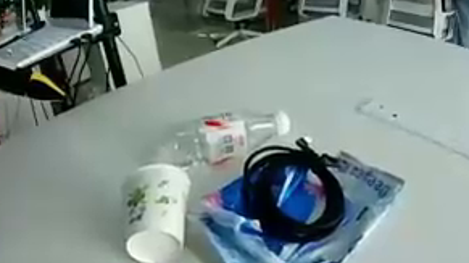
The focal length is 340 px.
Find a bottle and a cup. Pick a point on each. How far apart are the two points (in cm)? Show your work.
Bottle: at (219, 137), depth ≈ 41.3 cm
Cup: at (155, 194), depth ≈ 31.7 cm
Gap across the image ≈ 8.9 cm
Depth gap = 41.3 - 31.7 = 9.6 cm
Straight-line distance = √(gap across the image² + depth gap²) = √(8.9² + 9.6²) = 13.1 cm
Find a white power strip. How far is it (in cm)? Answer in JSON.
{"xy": [419, 128], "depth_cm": 43.9}
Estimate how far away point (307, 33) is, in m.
0.913
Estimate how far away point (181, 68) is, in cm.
77.8
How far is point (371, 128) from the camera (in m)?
0.458
